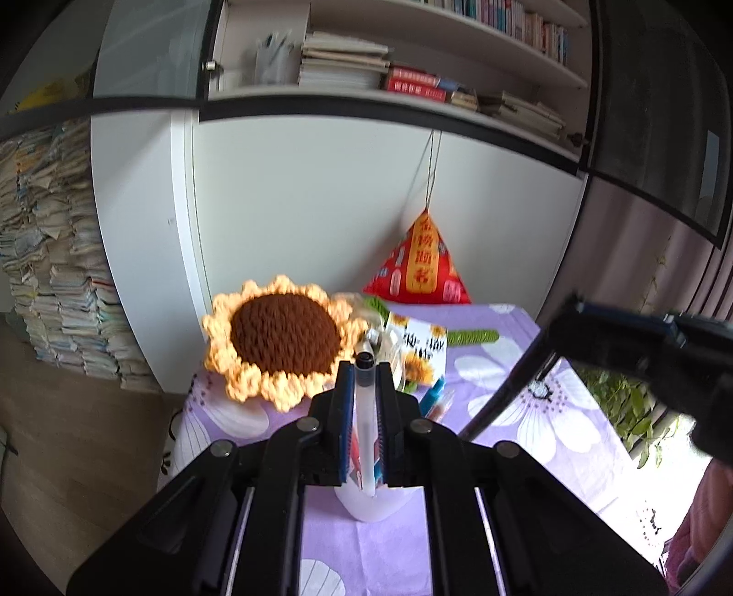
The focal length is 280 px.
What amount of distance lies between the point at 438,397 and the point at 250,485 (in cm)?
14.1

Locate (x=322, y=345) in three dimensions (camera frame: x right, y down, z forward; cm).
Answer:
(-5.2, 5.2, 31.0)

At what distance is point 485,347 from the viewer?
16.58 inches

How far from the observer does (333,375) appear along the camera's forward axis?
0.31 metres

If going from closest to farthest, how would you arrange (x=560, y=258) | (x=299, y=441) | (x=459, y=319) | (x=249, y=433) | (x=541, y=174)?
(x=299, y=441)
(x=249, y=433)
(x=459, y=319)
(x=541, y=174)
(x=560, y=258)

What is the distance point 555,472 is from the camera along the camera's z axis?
0.23 metres

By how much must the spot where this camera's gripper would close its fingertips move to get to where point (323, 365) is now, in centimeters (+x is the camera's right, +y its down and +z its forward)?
(-5.0, 3.9, 17.5)

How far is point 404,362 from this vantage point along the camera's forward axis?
1.124 ft

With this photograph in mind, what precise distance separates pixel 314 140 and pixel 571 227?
805 millimetres

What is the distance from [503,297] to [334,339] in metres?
0.68

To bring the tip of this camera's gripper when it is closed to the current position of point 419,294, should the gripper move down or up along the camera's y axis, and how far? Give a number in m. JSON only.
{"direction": "up", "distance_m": 0.044}

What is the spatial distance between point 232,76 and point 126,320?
2.424 ft

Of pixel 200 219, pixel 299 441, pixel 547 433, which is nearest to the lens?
pixel 299 441

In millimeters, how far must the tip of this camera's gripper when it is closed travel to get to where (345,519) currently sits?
179

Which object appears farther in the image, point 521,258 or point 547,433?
point 521,258

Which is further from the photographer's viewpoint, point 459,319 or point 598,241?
point 598,241

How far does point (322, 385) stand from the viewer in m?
0.29

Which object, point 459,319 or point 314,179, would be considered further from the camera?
point 314,179

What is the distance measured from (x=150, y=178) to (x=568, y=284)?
121.3 cm

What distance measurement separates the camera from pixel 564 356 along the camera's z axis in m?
0.08

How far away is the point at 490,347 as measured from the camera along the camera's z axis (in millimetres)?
423

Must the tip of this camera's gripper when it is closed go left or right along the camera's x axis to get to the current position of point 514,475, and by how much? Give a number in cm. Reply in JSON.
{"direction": "right", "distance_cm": 3.8}

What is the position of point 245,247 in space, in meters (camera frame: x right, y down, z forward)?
(-0.276, -0.116, 0.581)

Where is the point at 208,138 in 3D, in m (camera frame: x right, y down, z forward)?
(-0.321, -0.321, 0.428)

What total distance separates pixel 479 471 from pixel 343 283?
24.92 inches

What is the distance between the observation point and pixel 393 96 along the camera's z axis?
46.8 centimetres

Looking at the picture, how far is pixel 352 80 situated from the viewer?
0.47 m
